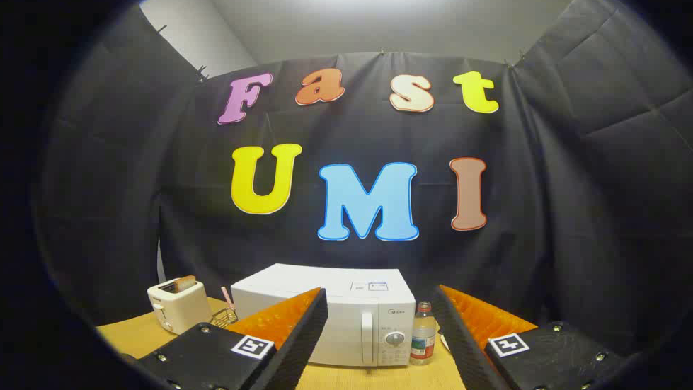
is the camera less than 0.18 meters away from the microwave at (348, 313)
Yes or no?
no
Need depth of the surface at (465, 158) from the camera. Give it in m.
0.759 meters from the camera.
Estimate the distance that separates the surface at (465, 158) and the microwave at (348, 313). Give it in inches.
Somewhere around 27.8 inches.
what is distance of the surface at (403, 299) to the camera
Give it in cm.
It's about 39.3 centimeters away.
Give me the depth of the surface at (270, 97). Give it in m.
0.953 meters, roughly.
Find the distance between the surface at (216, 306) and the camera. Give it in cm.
About 69.5 centimeters.
